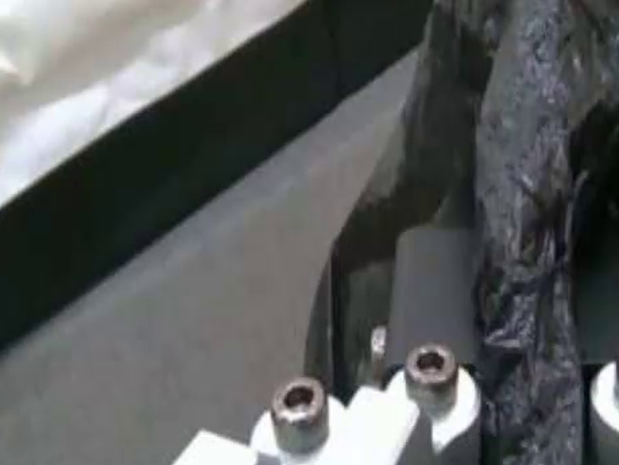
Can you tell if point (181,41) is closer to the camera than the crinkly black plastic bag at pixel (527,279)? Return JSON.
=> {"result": false}
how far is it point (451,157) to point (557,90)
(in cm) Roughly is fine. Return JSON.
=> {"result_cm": 4}
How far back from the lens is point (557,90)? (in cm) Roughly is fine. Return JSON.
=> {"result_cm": 10}
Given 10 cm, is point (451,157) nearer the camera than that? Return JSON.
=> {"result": false}
